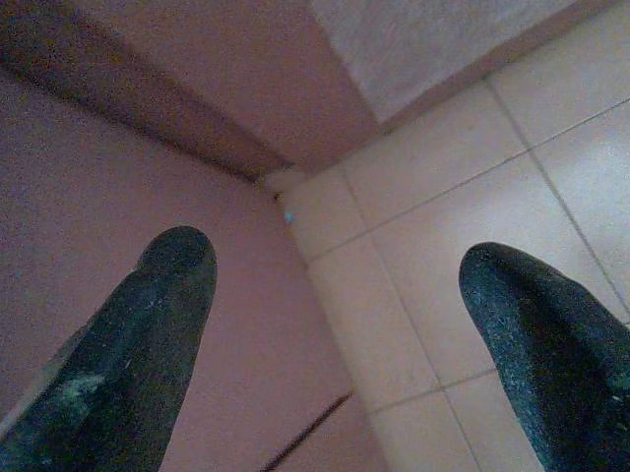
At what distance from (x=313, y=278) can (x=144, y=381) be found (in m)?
0.708

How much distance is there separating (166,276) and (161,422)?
26mm

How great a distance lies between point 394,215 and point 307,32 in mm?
391

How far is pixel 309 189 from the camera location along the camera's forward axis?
0.798m

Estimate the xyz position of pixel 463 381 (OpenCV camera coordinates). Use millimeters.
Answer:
(237, 239, 645)

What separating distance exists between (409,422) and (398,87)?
0.542 metres

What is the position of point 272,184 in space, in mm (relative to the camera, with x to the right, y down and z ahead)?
(-88, -98, 756)

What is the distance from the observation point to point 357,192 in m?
0.757

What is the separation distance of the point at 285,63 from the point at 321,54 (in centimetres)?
4.2

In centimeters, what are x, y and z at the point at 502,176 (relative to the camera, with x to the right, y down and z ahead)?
(30.4, -9.8, 65.0)

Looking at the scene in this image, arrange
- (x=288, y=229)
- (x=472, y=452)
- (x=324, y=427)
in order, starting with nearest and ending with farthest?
(x=324, y=427), (x=472, y=452), (x=288, y=229)

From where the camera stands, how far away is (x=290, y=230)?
786mm

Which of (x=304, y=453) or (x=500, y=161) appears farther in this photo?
(x=500, y=161)

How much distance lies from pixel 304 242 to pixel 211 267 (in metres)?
0.691

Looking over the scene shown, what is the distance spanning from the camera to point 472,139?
2.210 feet

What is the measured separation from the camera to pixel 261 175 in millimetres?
705

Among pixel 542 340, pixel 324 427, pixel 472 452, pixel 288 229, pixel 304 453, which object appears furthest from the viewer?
pixel 288 229

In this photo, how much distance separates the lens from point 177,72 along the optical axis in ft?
1.241

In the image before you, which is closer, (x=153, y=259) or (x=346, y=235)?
(x=153, y=259)

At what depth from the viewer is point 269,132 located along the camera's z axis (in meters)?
0.559

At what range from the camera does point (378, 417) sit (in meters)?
0.687

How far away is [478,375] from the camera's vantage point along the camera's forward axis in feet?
2.091

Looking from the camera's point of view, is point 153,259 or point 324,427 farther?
point 324,427
